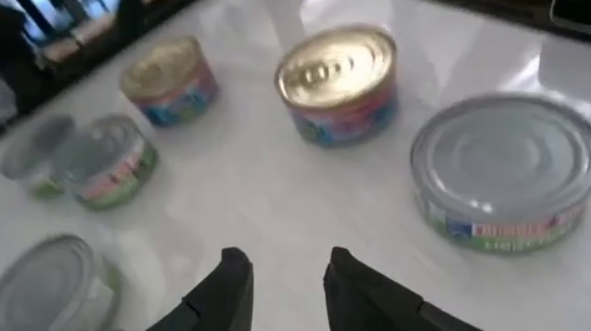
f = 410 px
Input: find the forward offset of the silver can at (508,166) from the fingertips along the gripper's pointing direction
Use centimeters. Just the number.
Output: 9.5
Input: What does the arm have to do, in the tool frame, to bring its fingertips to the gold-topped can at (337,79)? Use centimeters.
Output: right: 4.8, up: 4.0 and forward: 18.8
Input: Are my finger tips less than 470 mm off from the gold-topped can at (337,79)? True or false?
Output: true
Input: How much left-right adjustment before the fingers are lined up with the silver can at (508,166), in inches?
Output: right: 4.6
